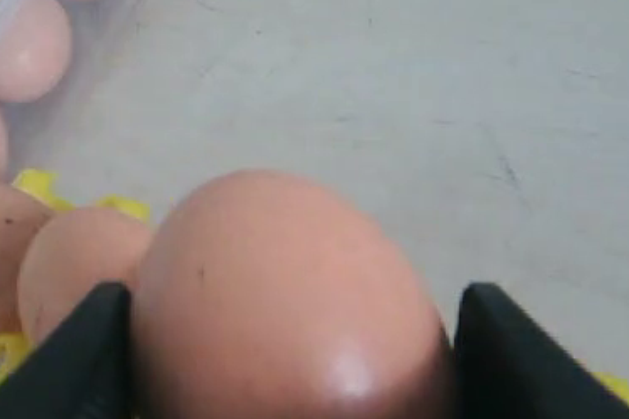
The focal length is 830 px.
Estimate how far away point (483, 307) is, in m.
0.109
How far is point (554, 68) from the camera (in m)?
0.270
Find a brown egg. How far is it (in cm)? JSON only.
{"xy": [295, 359], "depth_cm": 9.5}
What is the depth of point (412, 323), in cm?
10.2
